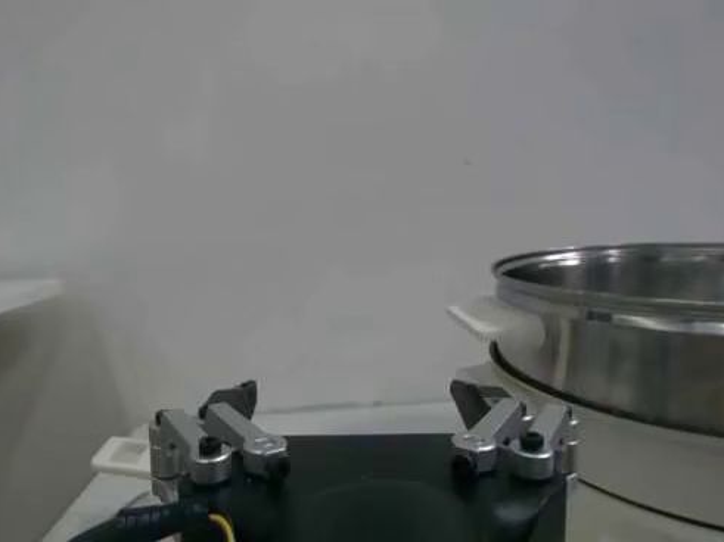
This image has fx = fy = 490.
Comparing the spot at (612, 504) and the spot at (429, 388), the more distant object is the spot at (429, 388).
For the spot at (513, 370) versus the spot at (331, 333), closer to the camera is the spot at (513, 370).
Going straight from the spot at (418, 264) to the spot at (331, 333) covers 15.3cm.
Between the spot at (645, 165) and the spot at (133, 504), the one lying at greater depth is the spot at (645, 165).
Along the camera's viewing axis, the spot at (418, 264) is 67.0cm out.
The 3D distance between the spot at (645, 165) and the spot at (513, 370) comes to 45.1cm.
